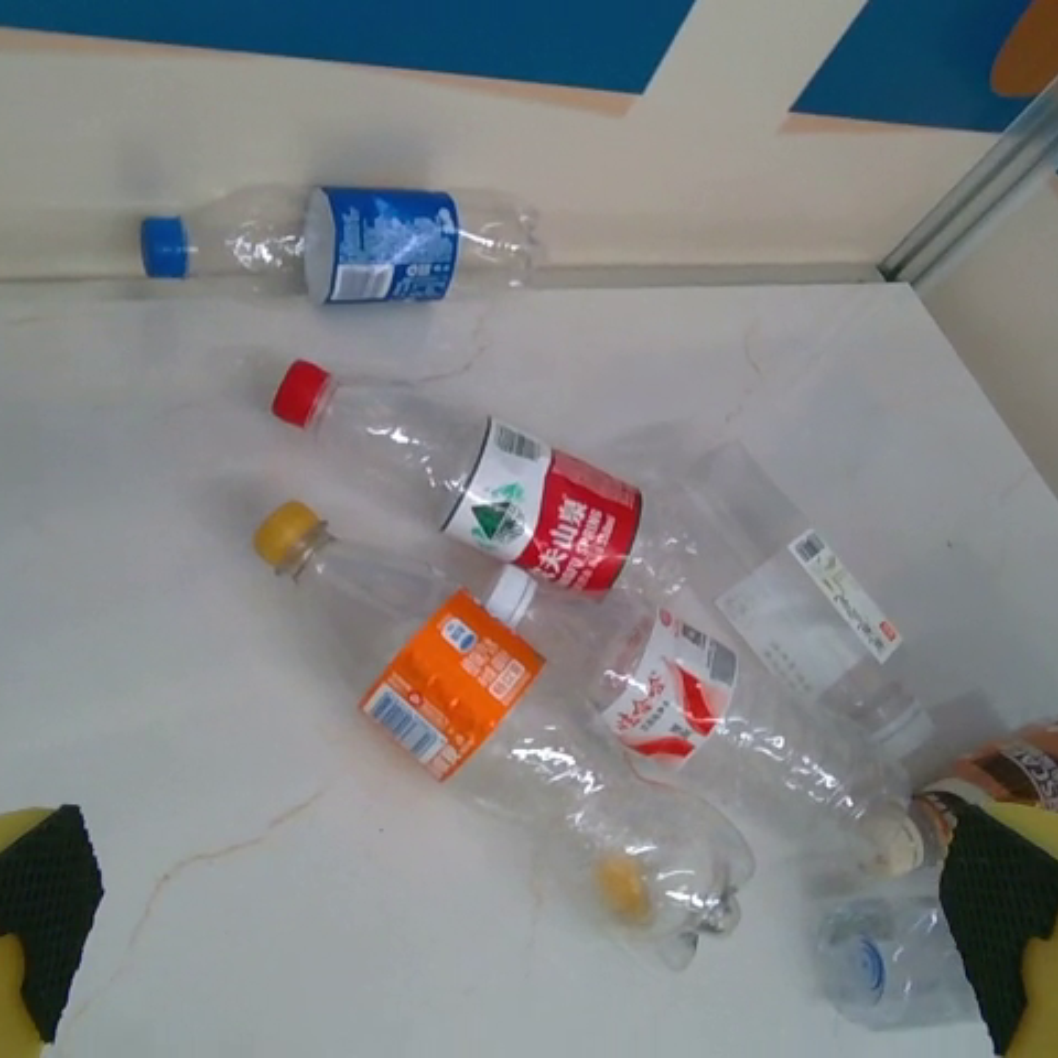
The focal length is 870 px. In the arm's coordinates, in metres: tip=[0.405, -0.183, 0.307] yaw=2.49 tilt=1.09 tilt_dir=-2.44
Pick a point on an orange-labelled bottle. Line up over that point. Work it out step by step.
Orange-labelled bottle: pixel (457, 684)
Spot straight below the gripper: (223, 1035)
Gap right in the picture: about 0.065 m
Gap up in the picture: about 0.120 m
Picture right, in the arm's axes = (cos(yaw), sin(yaw)) = (cos(2.49), sin(2.49)) = (-0.795, 0.606)
Picture up, in the arm's axes = (-sin(yaw), cos(yaw)) = (-0.606, -0.795)
Move = gap right * picture right + gap up * picture up = 0.065 * (-0.795, 0.606) + 0.120 * (-0.606, -0.795) = (-0.124, -0.056) m
Target = tip + move = (0.405, -0.183) + (-0.124, -0.056) = (0.281, -0.239) m
Length of the move = sqrt((-0.124)^2 + (-0.056)^2) = 0.136 m
Lined up to begin with (within 0.02 m)? 0.136 >= 0.02, so no
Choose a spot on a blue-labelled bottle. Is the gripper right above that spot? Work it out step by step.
Blue-labelled bottle: pixel (391, 236)
Spot straight below the gripper: (223, 1035)
Gap right in the picture: about 0.021 m
Gap up in the picture: about 0.382 m
Picture right, in the arm's axes = (cos(yaw), sin(yaw)) = (cos(2.49), sin(2.49)) = (-0.795, 0.606)
Picture up, in the arm's axes = (-sin(yaw), cos(yaw)) = (-0.606, -0.795)
Move = gap right * picture right + gap up * picture up = 0.021 * (-0.795, 0.606) + 0.382 * (-0.606, -0.795) = (-0.248, -0.291) m
Target = tip + move = (0.405, -0.183) + (-0.248, -0.291) = (0.157, -0.474) m
Length of the move = sqrt((-0.248)^2 + (-0.291)^2) = 0.382 m
Lined up (within 0.02 m)? 0.382 >= 0.02, so no
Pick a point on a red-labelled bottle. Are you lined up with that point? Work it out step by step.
Red-labelled bottle: pixel (543, 514)
Spot straight below the gripper: (223, 1035)
Gap right in the picture: about 0.113 m
Gap up in the picture: about 0.223 m
Picture right, in the arm's axes = (cos(yaw), sin(yaw)) = (cos(2.49), sin(2.49)) = (-0.795, 0.606)
Picture up, in the arm's axes = (-sin(yaw), cos(yaw)) = (-0.606, -0.795)
Move = gap right * picture right + gap up * picture up = 0.113 * (-0.795, 0.606) + 0.223 * (-0.606, -0.795) = (-0.225, -0.109) m
Target = tip + move = (0.405, -0.183) + (-0.225, -0.109) = (0.180, -0.292) m
Length of the move = sqrt((-0.225)^2 + (-0.109)^2) = 0.250 m
Lined up (within 0.02 m)? 0.250 >= 0.02, so no
